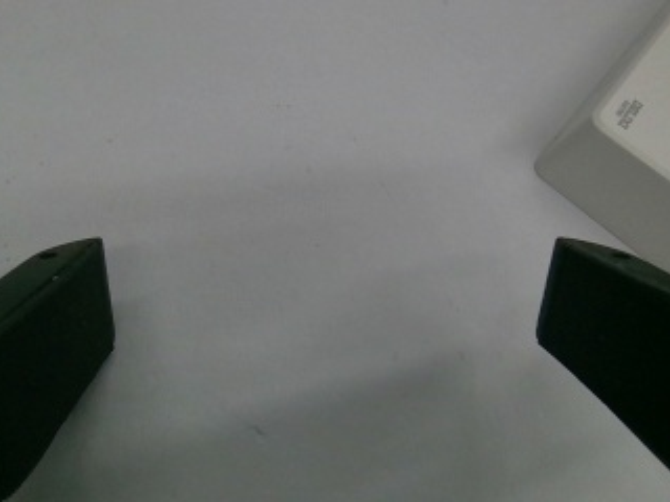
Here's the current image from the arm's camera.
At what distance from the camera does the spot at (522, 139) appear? About 15.7 cm.
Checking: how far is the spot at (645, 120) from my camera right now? Somewhere near 13.7 cm.
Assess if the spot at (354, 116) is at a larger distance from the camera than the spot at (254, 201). yes
